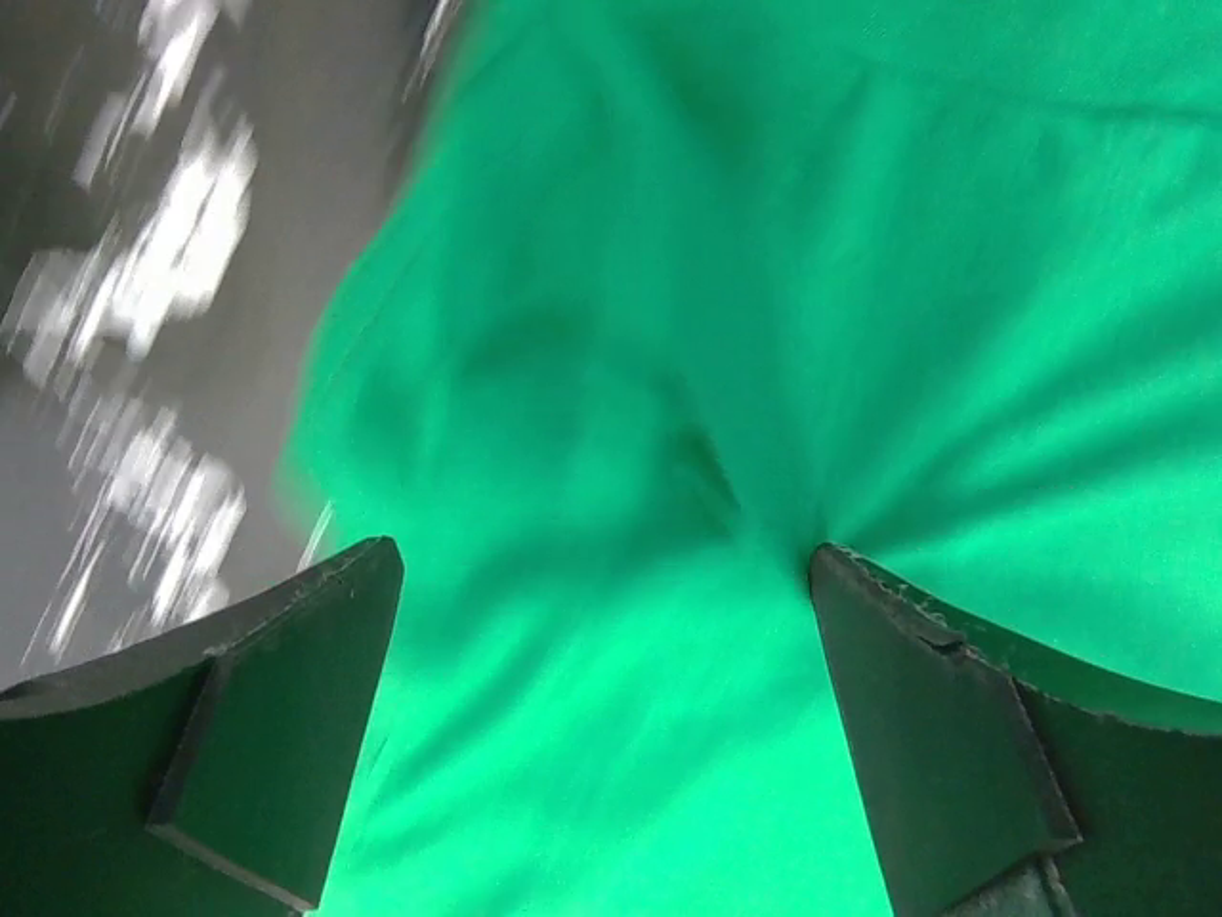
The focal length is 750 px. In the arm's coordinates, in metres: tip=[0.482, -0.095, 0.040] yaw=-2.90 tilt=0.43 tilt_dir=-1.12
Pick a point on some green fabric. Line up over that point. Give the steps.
Green fabric: pixel (736, 285)
Where the gripper would land: (612, 518)
Offset right in the picture: about 0.023 m
Offset up in the picture: about 0.052 m
Picture right, in the arm's axes = (cos(yaw), sin(yaw)) = (cos(-2.90), sin(-2.90)) = (-0.971, -0.239)
Picture up, in the arm's axes = (-sin(yaw), cos(yaw)) = (0.239, -0.971)
Move = offset right * picture right + offset up * picture up = 0.023 * (-0.971, -0.239) + 0.052 * (0.239, -0.971) = (-0.010, -0.056) m
Target = tip + move = (0.482, -0.095) + (-0.010, -0.056) = (0.472, -0.151) m
Distance to move = sqrt((-0.010)^2 + (-0.056)^2) = 0.057 m
Lined up before the move (within 0.02 m)? 0.057 >= 0.02, so no
